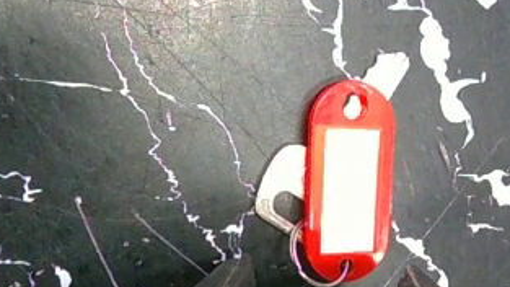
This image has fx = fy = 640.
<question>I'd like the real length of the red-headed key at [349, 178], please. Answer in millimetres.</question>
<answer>48</answer>
